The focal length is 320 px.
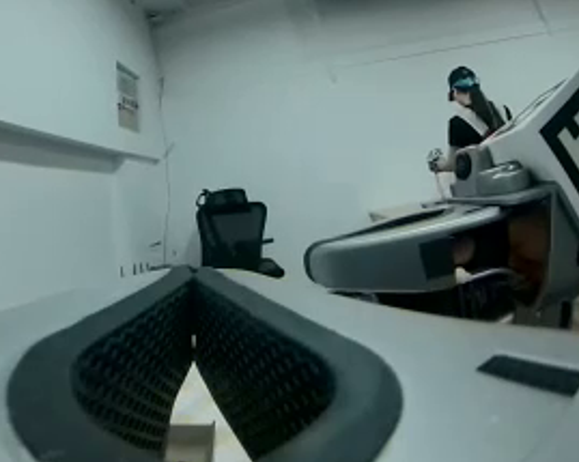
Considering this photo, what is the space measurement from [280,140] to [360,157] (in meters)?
0.74

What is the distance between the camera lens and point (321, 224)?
3073 mm

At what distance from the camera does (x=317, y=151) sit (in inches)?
116.80

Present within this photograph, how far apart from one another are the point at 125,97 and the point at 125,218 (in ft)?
3.23

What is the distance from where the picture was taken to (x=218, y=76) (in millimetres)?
2818

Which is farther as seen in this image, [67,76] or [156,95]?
[156,95]

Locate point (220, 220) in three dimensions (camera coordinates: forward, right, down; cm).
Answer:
(227.3, -47.0, -6.3)

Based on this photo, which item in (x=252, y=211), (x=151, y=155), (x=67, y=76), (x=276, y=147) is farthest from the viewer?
(x=276, y=147)

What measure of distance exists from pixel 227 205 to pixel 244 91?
1.29m

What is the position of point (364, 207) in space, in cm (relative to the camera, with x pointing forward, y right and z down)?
(305.9, 67.8, -19.6)

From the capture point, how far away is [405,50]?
2840mm

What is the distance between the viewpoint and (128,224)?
7.857ft

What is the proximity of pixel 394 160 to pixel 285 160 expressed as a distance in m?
1.00

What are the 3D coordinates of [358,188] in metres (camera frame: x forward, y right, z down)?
(3.032, 0.625, -0.368)

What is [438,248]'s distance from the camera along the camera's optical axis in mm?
165

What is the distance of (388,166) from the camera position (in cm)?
301.0

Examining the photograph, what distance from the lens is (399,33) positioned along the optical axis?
9.209 feet

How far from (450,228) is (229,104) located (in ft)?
9.89

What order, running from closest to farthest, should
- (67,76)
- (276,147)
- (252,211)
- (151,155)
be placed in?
(67,76) → (252,211) → (151,155) → (276,147)

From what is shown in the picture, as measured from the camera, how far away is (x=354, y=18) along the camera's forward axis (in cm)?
276.5

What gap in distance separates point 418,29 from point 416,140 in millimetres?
1108

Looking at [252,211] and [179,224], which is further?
[179,224]
